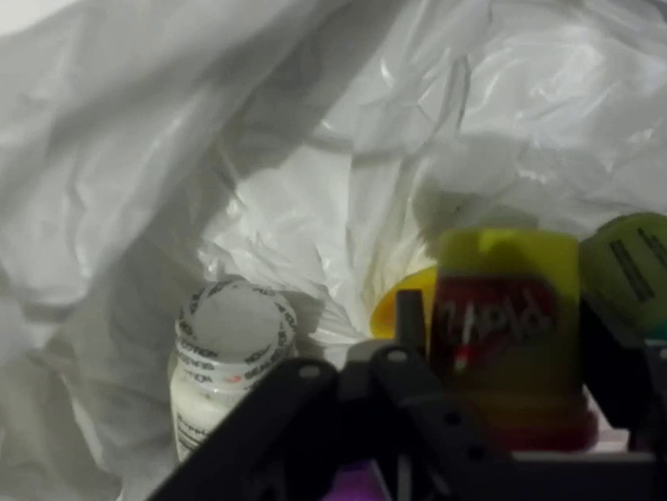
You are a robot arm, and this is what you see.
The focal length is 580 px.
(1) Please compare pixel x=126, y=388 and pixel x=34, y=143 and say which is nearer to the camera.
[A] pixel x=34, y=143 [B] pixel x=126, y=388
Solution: A
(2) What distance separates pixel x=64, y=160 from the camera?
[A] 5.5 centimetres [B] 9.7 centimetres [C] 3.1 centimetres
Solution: B
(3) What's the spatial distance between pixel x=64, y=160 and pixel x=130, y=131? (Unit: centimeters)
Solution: 1.3 centimetres
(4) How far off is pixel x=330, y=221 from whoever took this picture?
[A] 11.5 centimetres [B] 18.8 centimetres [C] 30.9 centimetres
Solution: B
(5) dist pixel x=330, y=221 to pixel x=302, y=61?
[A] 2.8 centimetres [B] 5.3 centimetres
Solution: B
